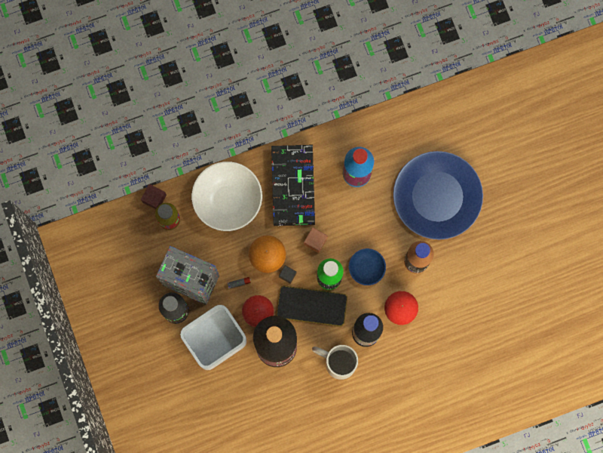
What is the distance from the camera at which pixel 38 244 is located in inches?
121.11

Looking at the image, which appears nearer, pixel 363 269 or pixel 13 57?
pixel 363 269

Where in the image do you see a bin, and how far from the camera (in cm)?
[213,337], 312.9 cm

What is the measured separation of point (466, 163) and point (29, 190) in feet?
4.83

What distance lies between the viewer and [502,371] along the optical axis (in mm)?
3121

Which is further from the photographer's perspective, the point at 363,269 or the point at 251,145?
the point at 251,145

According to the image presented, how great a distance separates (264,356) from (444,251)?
1.683ft

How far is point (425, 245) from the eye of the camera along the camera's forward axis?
3.00 meters

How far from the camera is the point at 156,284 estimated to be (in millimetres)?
3150

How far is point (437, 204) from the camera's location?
317.6 centimetres

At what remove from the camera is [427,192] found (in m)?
3.18

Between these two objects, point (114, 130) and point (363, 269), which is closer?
point (363, 269)

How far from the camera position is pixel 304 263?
3.16 meters

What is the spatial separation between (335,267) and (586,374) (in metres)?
0.60

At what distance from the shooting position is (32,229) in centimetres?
307.3

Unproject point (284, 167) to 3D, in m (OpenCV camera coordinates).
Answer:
(-0.037, -0.129, 3.153)

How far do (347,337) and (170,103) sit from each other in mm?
1273

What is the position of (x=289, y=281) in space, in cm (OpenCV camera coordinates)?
(-2.7, 11.7, 311.9)
